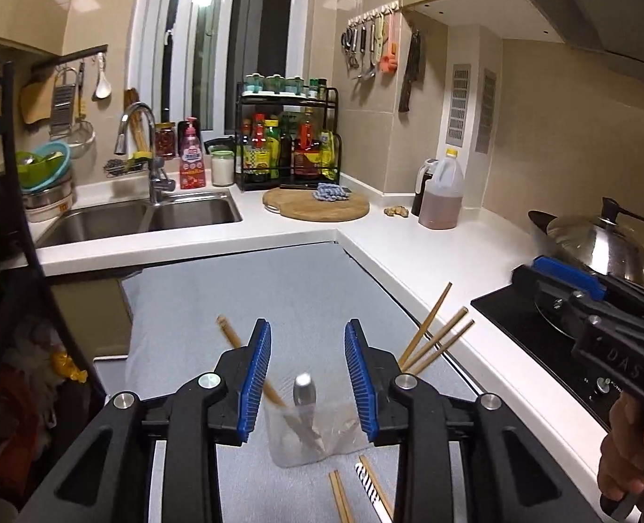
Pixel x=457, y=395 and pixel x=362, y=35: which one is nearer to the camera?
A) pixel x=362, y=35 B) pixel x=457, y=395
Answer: B
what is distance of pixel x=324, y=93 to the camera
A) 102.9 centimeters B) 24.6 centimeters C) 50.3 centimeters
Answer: A
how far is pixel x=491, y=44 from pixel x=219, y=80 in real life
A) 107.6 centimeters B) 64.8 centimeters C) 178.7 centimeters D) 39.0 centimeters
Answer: A
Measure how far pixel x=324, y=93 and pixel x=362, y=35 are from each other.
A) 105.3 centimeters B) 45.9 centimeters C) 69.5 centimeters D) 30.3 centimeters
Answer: D
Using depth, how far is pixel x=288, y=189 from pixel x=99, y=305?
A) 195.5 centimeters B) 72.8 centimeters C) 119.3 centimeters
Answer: B
